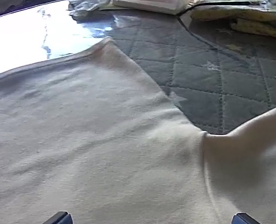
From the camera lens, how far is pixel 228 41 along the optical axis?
1.417 ft

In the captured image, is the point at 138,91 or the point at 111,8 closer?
the point at 138,91

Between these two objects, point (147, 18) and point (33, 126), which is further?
point (147, 18)

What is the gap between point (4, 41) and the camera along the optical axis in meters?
0.433

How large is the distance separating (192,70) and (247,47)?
0.385 ft

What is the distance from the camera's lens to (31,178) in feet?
0.738

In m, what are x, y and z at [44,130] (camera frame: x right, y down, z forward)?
(-0.083, 0.015, 0.269)

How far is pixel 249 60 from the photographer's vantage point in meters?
0.387

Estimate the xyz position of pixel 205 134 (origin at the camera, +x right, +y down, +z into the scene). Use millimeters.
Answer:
(52, 17, 236)

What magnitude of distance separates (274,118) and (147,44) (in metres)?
0.209

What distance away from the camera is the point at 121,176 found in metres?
0.224

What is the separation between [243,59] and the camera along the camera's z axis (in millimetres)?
386

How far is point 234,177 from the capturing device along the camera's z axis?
21.9 cm

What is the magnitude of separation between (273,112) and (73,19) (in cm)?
35.2

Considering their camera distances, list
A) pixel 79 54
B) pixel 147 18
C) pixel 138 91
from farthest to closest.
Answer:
1. pixel 147 18
2. pixel 79 54
3. pixel 138 91

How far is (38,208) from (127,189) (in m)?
0.065

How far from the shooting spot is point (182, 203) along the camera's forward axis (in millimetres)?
202
